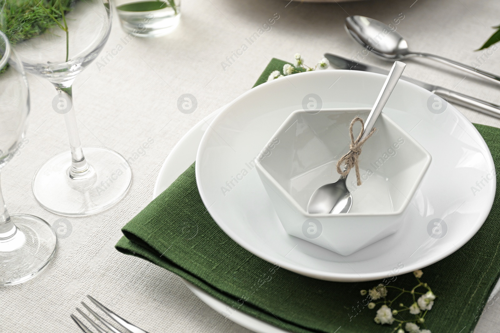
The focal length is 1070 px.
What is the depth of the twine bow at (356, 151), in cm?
84.8
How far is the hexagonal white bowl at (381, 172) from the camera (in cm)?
84.6
